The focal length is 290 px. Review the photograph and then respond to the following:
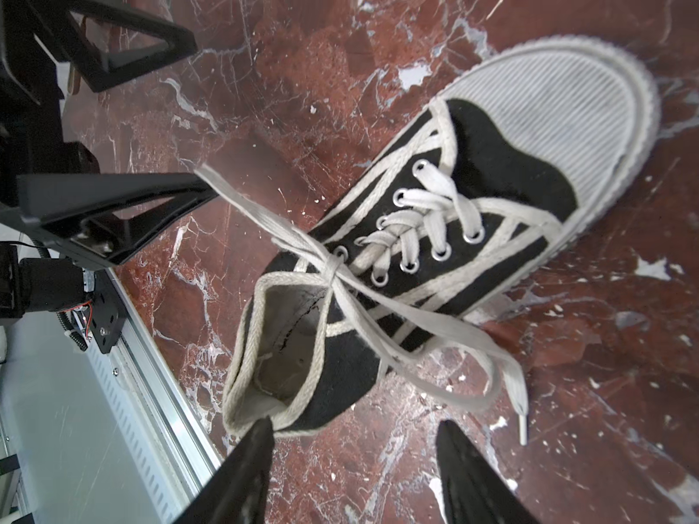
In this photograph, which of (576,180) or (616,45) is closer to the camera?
(576,180)

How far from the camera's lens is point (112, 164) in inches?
15.55

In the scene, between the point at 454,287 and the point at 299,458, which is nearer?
the point at 454,287

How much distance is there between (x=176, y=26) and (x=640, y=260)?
27.6 cm

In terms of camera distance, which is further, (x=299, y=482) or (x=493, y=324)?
(x=299, y=482)

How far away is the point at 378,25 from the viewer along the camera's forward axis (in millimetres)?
199

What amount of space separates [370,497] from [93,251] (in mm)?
219

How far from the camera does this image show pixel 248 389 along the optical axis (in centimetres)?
16.2

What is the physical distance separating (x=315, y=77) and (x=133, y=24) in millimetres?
112

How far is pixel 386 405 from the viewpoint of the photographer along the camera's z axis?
0.193 metres

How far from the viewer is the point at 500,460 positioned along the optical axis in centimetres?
15.9

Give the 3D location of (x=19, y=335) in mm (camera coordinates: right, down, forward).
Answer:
(-650, 135, 583)

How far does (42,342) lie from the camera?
0.518 meters

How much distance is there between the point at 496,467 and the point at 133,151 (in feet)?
1.525

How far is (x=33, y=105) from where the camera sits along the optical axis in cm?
15.0

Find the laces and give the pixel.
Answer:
[401,317]

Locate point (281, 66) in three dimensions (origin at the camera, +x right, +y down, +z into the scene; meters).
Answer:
(-0.056, -0.150, 0.244)

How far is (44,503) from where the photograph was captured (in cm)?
50.9
